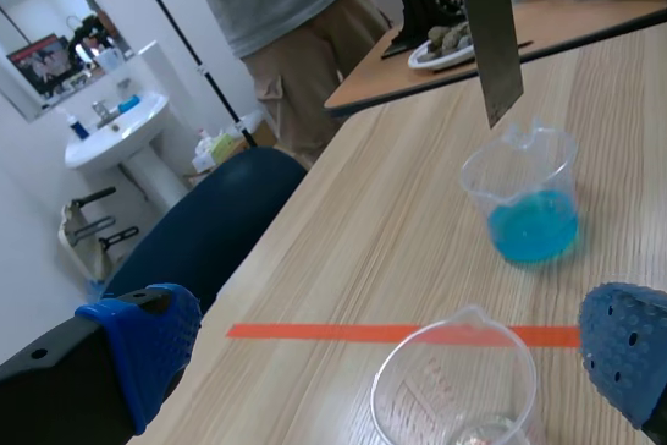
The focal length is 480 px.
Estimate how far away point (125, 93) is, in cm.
247.4
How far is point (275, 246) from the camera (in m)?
0.66
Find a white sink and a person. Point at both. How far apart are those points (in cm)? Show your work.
White sink: at (116, 128), depth ≈ 234.2 cm
Person: at (287, 31), depth ≈ 118.3 cm
Difference in the image plane ≈ 100.5 cm
Depth difference = 234.2 - 118.3 = 115.9 cm
Total distance = √(difference in the image plane² + depth difference²) = √(100.5² + 115.9²) = 153.4 cm
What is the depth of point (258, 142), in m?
2.15
